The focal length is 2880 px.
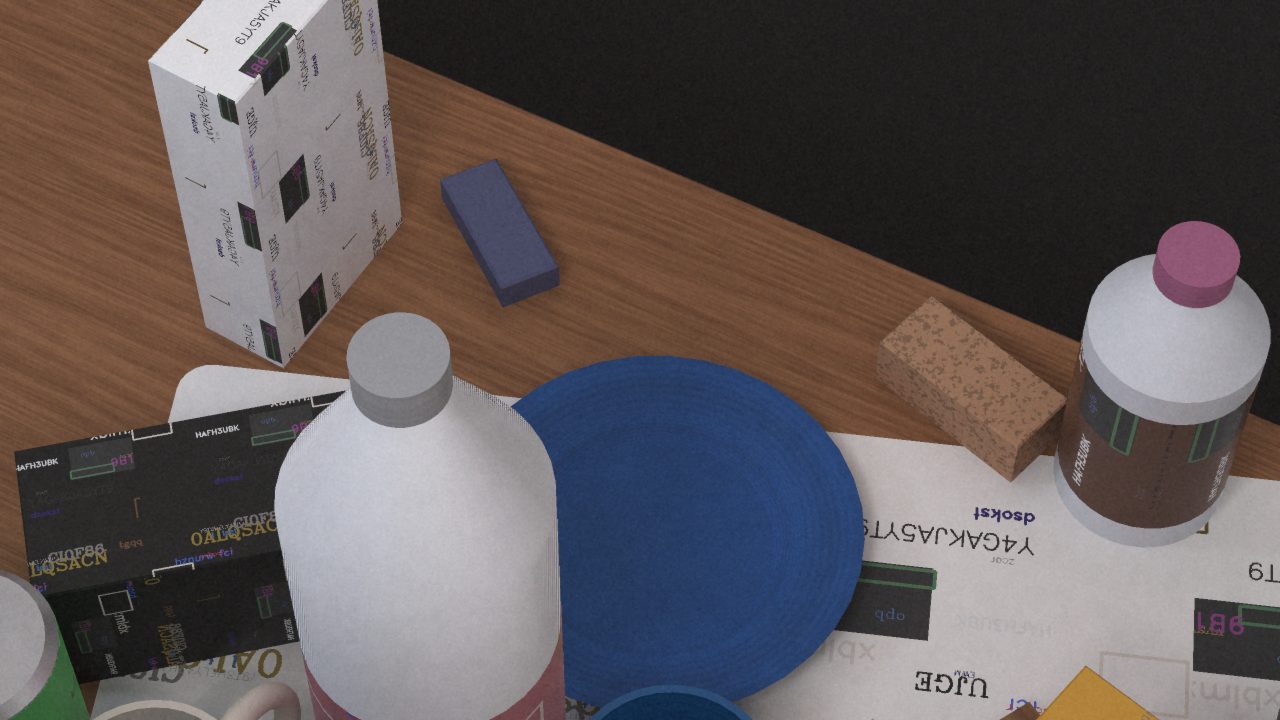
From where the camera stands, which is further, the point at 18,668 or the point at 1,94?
the point at 1,94

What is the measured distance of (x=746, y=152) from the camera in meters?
1.751

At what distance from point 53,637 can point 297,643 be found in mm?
151

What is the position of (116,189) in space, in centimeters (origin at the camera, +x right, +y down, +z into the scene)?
(-22.9, -7.5, 125.8)

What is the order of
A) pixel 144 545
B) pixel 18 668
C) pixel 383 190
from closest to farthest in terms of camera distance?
pixel 18 668 < pixel 144 545 < pixel 383 190

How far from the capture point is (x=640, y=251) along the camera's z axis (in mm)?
1240

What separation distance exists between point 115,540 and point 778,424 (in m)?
0.274

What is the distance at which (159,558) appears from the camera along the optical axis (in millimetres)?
1071

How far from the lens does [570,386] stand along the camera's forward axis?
46.59 inches

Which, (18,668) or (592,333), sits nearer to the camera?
(18,668)

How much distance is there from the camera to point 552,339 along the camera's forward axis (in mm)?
1214

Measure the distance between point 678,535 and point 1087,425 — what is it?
0.555 ft

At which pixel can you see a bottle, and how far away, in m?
[1161,390], 1.068 m

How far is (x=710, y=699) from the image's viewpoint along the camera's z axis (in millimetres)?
1008

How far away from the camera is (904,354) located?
1.176 metres

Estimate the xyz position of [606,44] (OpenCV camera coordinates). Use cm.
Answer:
(-2.0, -19.0, 173.7)

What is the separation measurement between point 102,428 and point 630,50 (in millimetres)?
621

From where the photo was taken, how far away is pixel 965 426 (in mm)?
1171
